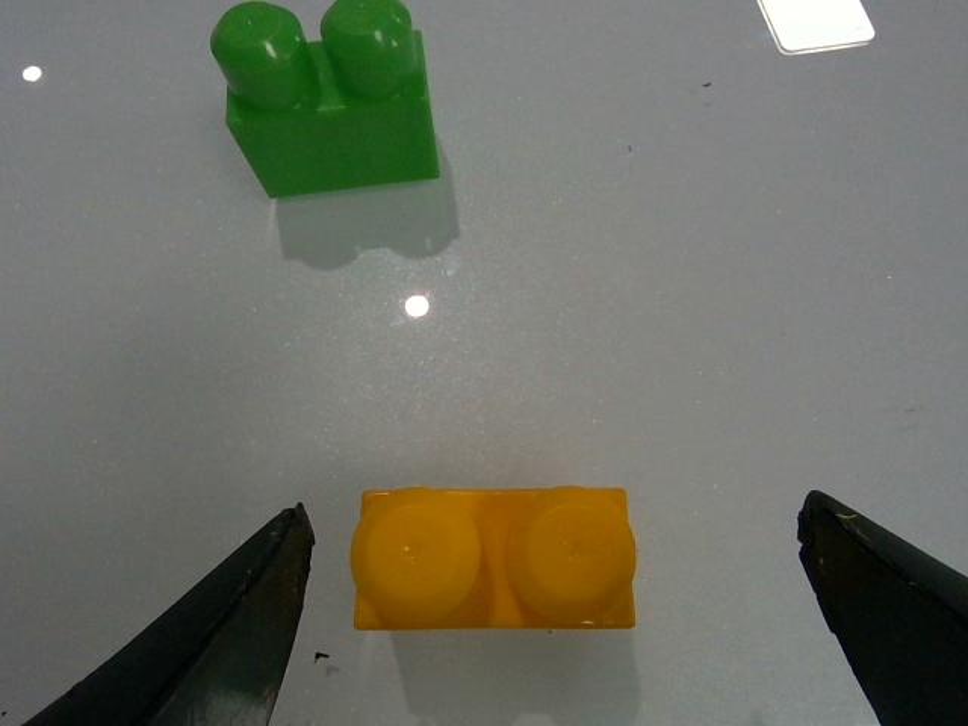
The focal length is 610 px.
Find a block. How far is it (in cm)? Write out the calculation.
Pixel: (442, 558)
Edge pixels: (351, 559), (635, 557)
Apparent size = sqrt((635 - 351)^2 + (559 - 557)^2) = 284 px
True size ≈ 5.6 cm
Distance = focal length * true size / apparent size = 610 * 5.6 / 284 = 12.0 cm
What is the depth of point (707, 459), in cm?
18.6
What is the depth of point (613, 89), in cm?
24.0
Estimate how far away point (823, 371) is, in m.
0.196
